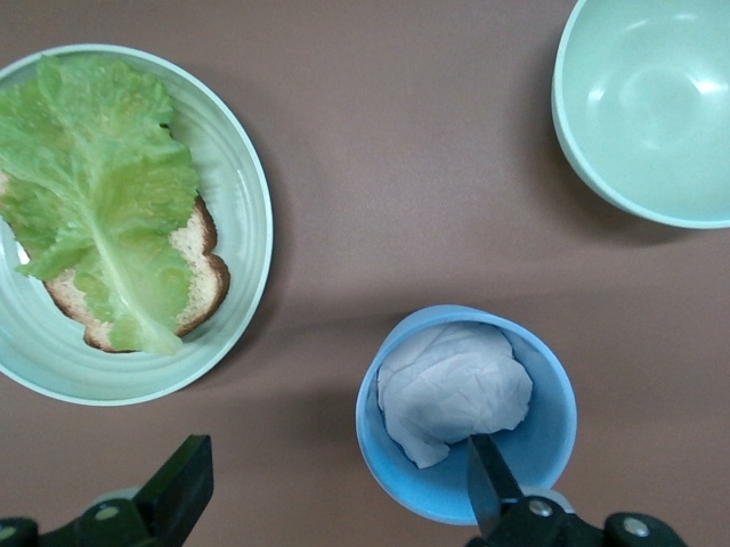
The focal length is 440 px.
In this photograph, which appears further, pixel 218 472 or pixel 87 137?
pixel 218 472

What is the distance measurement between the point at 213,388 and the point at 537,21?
288 mm

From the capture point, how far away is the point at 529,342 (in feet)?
0.529

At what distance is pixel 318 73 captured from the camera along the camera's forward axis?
25.8 cm

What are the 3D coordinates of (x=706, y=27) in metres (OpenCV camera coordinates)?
(0.170, -0.126, 0.222)

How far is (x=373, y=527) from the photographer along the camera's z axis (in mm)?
271

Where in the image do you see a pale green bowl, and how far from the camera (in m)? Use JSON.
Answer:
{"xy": [651, 114], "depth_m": 0.236}

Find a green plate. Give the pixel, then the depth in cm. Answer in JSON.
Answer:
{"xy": [246, 194], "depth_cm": 25.4}

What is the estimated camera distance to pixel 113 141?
0.230m

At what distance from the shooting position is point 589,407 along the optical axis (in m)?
0.259

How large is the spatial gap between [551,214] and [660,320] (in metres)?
0.088

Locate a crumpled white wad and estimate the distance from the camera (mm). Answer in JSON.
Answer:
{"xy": [454, 389], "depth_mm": 205}

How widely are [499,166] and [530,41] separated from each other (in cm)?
7.2

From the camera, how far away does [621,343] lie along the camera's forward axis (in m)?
0.255

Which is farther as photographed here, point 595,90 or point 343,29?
point 343,29

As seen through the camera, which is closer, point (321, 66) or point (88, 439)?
point (321, 66)

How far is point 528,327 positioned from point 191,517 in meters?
0.199

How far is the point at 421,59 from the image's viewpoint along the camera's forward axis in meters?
0.254

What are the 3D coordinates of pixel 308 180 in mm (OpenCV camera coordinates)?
(-36, -58, 262)

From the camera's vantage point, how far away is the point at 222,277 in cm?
25.3
